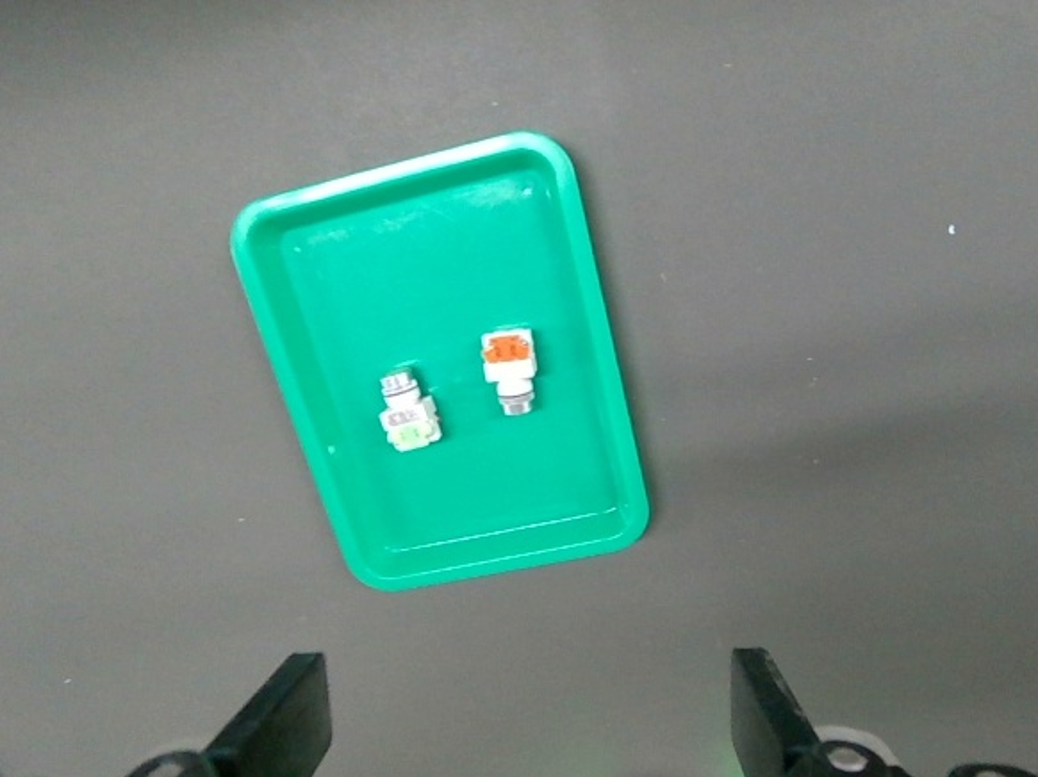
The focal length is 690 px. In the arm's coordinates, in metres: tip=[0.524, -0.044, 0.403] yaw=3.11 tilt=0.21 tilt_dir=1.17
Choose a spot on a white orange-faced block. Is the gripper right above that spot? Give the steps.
White orange-faced block: at (509, 348)
Going straight down, the gripper lands at: (598, 378)
Gap right in the image ≈ -0.068 m
Gap up in the image ≈ 0.023 m
Image right, in the arm's axes = (cos(yaw), sin(yaw)) = (cos(3.11), sin(3.11)) = (-1.000, 0.032)
Image up, in the arm's axes = (-sin(yaw), cos(yaw)) = (-0.032, -1.000)
Move = gap right × image right + gap up × image up = -0.068 × (-1.000, 0.032) + 0.023 × (-0.032, -1.000) = (0.067, -0.025) m
Goal = tip + move = (0.524, -0.044) + (0.067, -0.025) = (0.591, -0.069) m
Distance to move = √(0.067² + (-0.025)²) = 0.072 m
Lined up (within 0.02 m)? 0.072 ≥ 0.02, so no
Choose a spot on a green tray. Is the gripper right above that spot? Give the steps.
Green tray: at (375, 271)
Going straight down, the gripper lands at: (598, 378)
Gap right in the image ≈ -0.175 m
Gap up in the image ≈ 0.081 m
Image right, in the arm's axes = (cos(yaw), sin(yaw)) = (cos(3.11), sin(3.11)) = (-1.000, 0.032)
Image up, in the arm's axes = (-sin(yaw), cos(yaw)) = (-0.032, -1.000)
Move = gap right × image right + gap up × image up = -0.175 × (-1.000, 0.032) + 0.081 × (-0.032, -1.000) = (0.172, -0.087) m
Goal = tip + move = (0.524, -0.044) + (0.172, -0.087) = (0.696, -0.131) m
Distance to move = √(0.172² + (-0.087)²) = 0.193 m
Lined up (within 0.02 m)? 0.193 ≥ 0.02, so no
